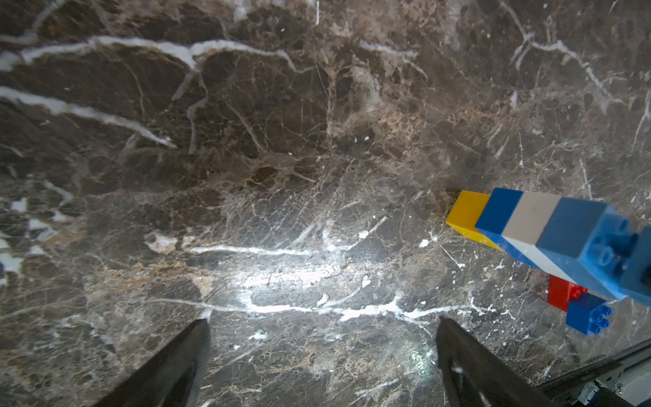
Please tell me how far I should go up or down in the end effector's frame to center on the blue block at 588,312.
Down: 12.7 centimetres.
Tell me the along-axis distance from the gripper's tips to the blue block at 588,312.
About 11.2 centimetres.
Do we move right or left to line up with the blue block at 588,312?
Right.
